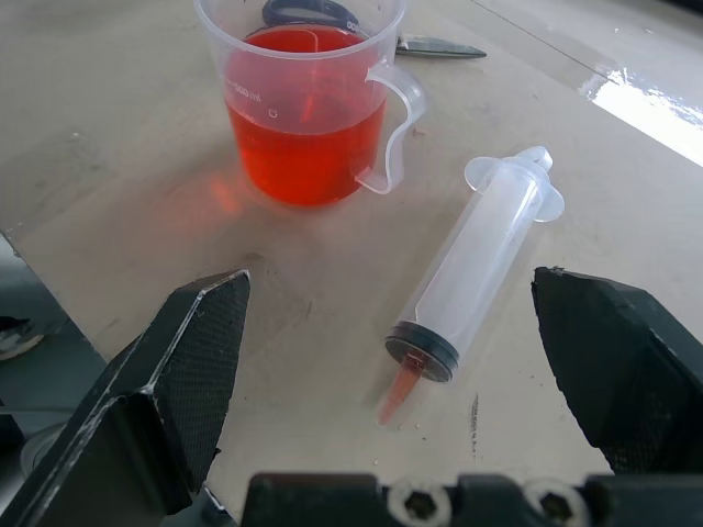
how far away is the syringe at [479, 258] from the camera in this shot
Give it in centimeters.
21.0cm.

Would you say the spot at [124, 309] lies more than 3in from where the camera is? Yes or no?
Yes.

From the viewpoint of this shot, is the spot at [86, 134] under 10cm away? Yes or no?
No.

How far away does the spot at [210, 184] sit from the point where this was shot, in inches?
9.5in.

